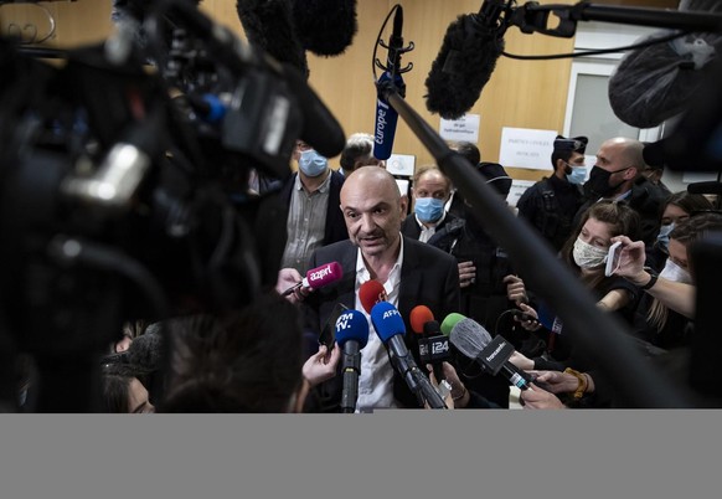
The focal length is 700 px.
Between the person wearing white face mask located at (607,299) and the person wearing blue face mask located at (310,209), the more distant from the lens is the person wearing blue face mask.
Of the pink microphone located at (318,277) and the person wearing black face mask located at (557,193), the more remote from the camera is the person wearing black face mask.
The camera sees point (628,70) at a depth of 1.39 m.
The z-distance from the camera to point (142,237) is 0.91 m.
Out of point (417,1) and point (256,220), closest to the camera is point (256,220).
Between the person wearing black face mask located at (557,193) and the pink microphone located at (318,277), the distance is 1.94 m.
The estimated distance from the person wearing blue face mask located at (310,209) to point (628,70) is 2.00 m.
